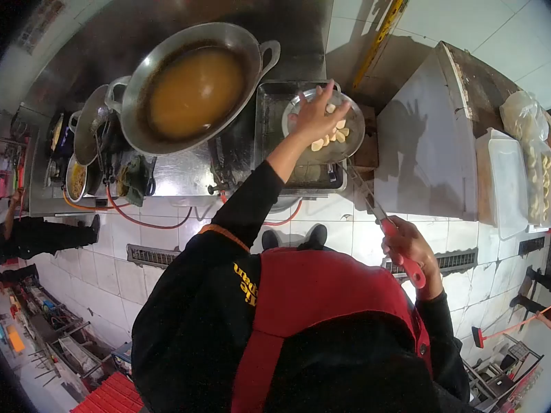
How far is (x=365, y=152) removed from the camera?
42.47 inches

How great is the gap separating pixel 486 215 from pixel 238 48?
0.790 m

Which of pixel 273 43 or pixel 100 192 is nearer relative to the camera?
pixel 273 43

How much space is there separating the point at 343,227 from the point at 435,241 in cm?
77.9

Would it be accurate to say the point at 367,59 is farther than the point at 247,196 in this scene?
Yes

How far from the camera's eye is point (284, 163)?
35.5cm

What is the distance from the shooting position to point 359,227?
132.6 centimetres

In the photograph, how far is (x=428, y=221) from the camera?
1247mm

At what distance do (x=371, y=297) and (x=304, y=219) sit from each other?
114.3 cm

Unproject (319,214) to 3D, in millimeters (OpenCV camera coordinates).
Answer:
(275, 51, 1297)

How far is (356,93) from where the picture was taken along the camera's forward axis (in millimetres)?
1088

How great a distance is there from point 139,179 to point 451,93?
111.2cm

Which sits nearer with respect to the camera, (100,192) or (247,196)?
(247,196)

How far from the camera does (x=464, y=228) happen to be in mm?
1200

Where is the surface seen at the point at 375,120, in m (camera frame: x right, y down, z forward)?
(0.576, -0.509, 1.069)

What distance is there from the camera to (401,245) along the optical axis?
33.0cm

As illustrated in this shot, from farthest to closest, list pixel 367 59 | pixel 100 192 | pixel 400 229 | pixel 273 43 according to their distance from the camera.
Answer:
pixel 100 192
pixel 367 59
pixel 273 43
pixel 400 229

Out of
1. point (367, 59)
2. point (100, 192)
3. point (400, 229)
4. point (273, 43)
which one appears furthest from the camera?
point (100, 192)

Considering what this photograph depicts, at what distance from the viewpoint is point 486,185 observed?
31.0cm

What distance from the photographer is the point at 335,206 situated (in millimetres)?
1292

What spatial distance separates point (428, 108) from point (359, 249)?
3.288 feet

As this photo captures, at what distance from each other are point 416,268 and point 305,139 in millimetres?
304

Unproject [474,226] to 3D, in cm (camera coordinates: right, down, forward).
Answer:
(169.0, 17.5, 120.4)
